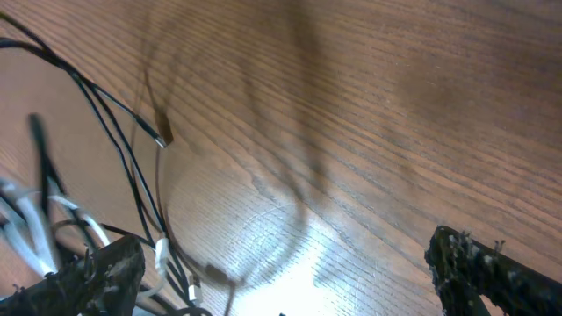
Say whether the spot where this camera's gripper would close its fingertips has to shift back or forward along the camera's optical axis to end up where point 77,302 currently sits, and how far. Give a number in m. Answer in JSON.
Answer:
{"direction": "back", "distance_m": 0.028}

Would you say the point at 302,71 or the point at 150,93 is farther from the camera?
the point at 150,93

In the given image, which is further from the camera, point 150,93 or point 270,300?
point 150,93

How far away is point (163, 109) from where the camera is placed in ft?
1.022

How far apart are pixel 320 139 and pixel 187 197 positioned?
0.154 meters

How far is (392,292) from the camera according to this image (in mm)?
216

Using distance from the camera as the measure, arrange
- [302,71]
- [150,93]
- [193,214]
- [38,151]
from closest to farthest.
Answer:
[302,71] → [193,214] → [150,93] → [38,151]

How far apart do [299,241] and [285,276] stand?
0.034 metres

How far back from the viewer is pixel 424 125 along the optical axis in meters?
0.208

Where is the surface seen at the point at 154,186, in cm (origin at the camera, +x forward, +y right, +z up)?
(31.7, -13.9, -3.4)

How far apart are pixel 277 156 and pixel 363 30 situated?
0.413 feet

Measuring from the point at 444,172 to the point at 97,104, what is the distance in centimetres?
39.0

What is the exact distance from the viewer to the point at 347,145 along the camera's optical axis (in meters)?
0.231

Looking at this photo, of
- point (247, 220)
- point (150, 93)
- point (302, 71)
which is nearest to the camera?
point (302, 71)

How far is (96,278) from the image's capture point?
0.071 m

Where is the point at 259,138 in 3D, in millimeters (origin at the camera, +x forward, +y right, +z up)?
(263, -17, 17)

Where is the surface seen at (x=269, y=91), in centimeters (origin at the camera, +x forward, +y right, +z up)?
(25.9, -0.8, 5.9)

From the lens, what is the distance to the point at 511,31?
0.187 metres

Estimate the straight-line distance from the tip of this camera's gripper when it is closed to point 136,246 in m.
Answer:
0.046

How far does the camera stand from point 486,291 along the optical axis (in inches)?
2.73

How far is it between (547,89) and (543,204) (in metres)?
0.074

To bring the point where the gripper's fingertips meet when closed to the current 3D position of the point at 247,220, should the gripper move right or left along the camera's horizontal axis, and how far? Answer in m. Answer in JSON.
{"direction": "left", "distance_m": 0.029}

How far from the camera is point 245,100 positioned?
10.62 inches

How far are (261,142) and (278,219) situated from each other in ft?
0.232

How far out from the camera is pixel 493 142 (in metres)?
0.191

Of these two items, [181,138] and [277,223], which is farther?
[181,138]

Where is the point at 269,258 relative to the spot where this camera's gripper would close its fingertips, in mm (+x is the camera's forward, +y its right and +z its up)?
(164, -8, -58)
